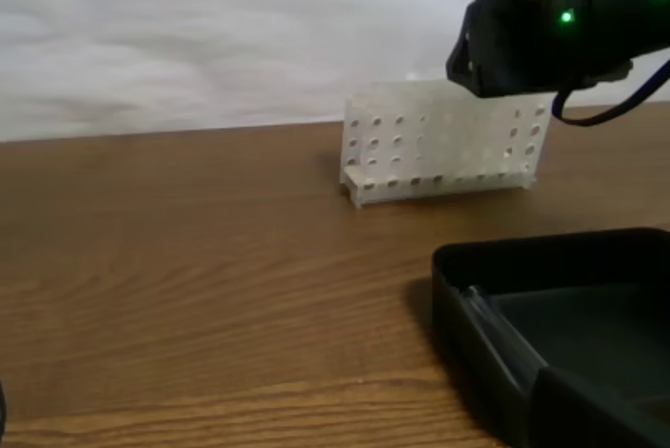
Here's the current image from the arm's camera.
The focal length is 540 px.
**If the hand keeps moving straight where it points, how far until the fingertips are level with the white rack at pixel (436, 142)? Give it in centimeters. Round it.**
38 centimeters

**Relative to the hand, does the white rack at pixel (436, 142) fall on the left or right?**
right

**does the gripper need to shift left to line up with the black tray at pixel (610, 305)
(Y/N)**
N

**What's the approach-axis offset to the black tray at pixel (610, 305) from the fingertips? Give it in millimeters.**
241 millimeters

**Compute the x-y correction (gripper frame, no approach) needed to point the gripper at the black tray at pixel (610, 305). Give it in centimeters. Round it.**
right 23 centimeters, down 15 centimeters

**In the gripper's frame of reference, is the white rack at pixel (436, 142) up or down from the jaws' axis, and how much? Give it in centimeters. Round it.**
down 9 centimeters

